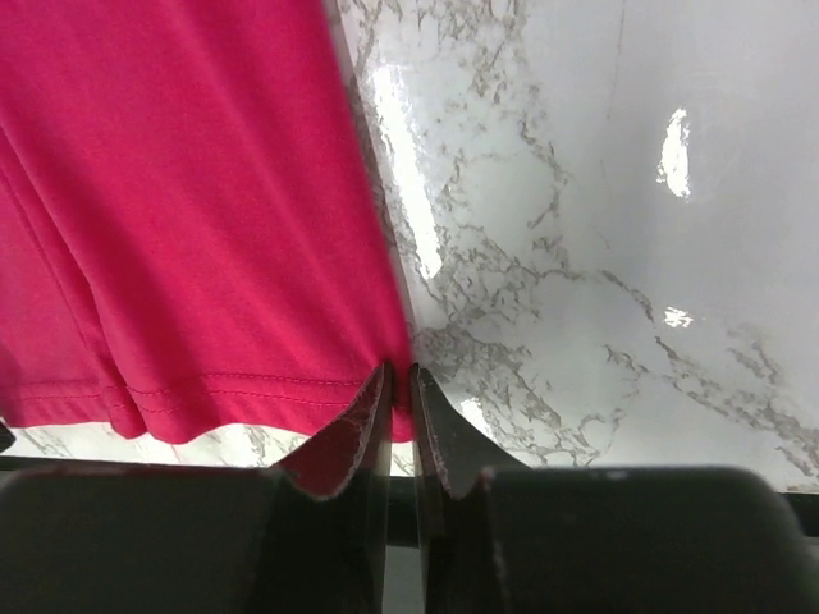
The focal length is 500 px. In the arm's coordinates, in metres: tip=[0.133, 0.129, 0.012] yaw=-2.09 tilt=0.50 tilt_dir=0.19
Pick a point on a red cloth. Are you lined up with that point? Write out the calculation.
Red cloth: pixel (197, 280)
Where the gripper would land: (400, 378)
Error right in the picture ~ -0.067 m
Error up in the picture ~ 0.023 m
Picture right, in the arm's axes = (cos(yaw), sin(yaw)) = (cos(-2.09), sin(-2.09)) = (-0.496, -0.868)
Picture up, in the arm's axes = (-sin(yaw), cos(yaw)) = (0.868, -0.496)
Move = error right * picture right + error up * picture up = -0.067 * (-0.496, -0.868) + 0.023 * (0.868, -0.496) = (0.053, 0.047) m
Target = tip + move = (0.133, 0.129) + (0.053, 0.047) = (0.186, 0.176) m
Distance to move = sqrt(0.053**2 + 0.047**2) = 0.071 m
Lined up (within 0.02 m)? 0.071 >= 0.02, so no
